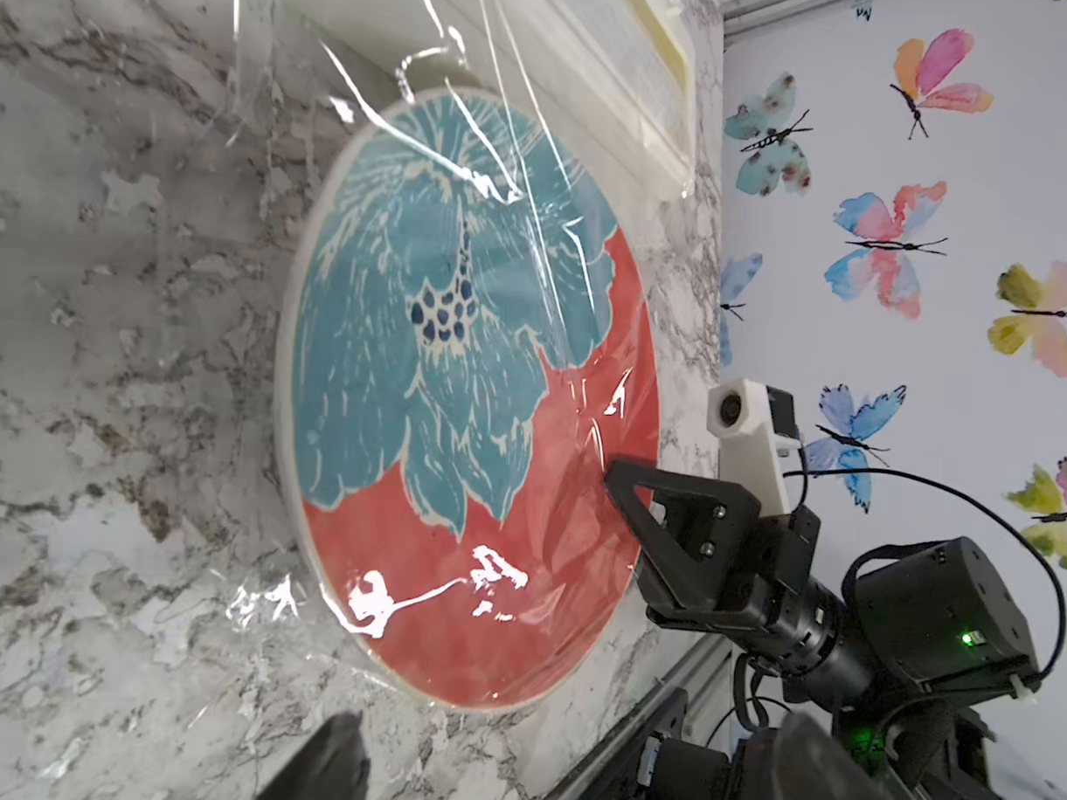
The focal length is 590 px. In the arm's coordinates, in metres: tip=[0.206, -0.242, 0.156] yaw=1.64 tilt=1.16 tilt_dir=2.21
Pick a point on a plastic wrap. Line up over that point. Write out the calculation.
Plastic wrap: at (384, 597)
Spot straight below the gripper: (104, 618)
Gap right in the picture ≈ 0.047 m
Gap up in the picture ≈ 0.001 m
Picture right, in the arm's axes = (cos(yaw), sin(yaw)) = (cos(1.64), sin(1.64)) = (-0.069, 0.998)
Picture up, in the arm's axes = (-sin(yaw), cos(yaw)) = (-0.998, -0.069)
Move = gap right × picture right + gap up × picture up = 0.047 × (-0.069, 0.998) + 0.001 × (-0.998, -0.069) = (-0.004, 0.047) m
Target = tip + move = (0.206, -0.242) + (-0.004, 0.047) = (0.202, -0.195) m
Length of the move = √((-0.004)² + 0.047²) = 0.047 m
Already lined up (within 0.02 m)? 0.047 ≥ 0.02, so no
